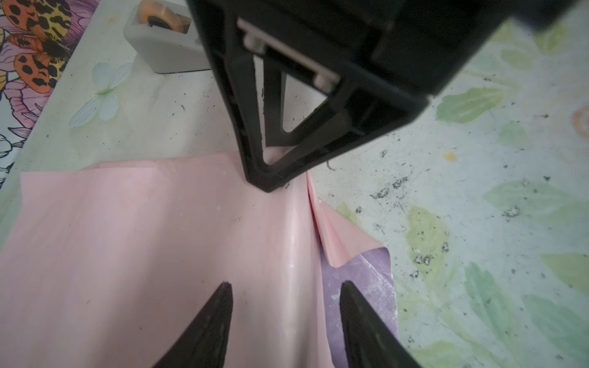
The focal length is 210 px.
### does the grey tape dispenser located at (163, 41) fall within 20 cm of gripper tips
no

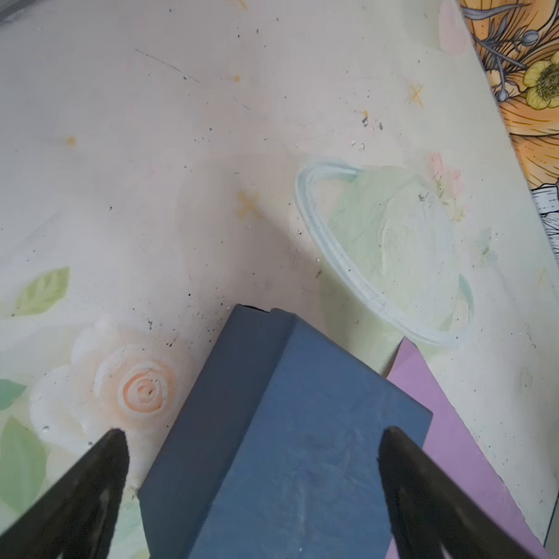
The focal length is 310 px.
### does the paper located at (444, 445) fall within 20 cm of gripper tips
no

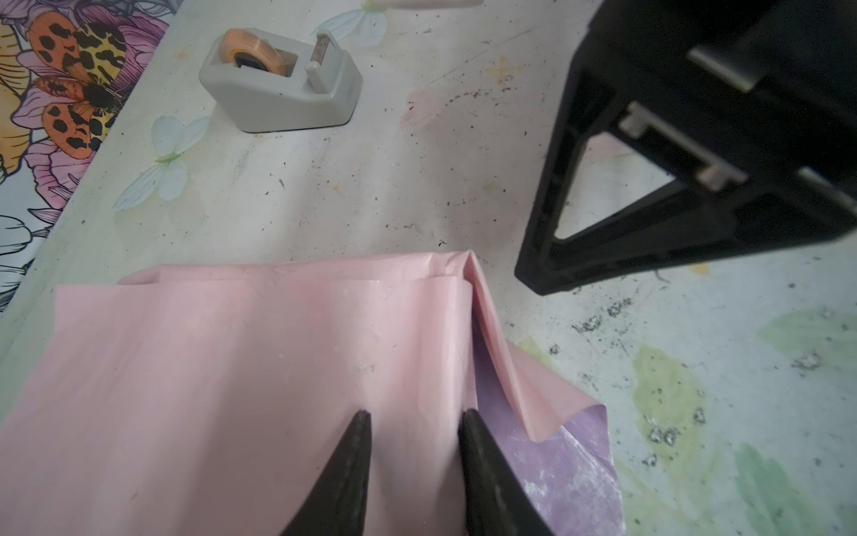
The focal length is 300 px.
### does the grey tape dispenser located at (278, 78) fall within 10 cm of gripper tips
no

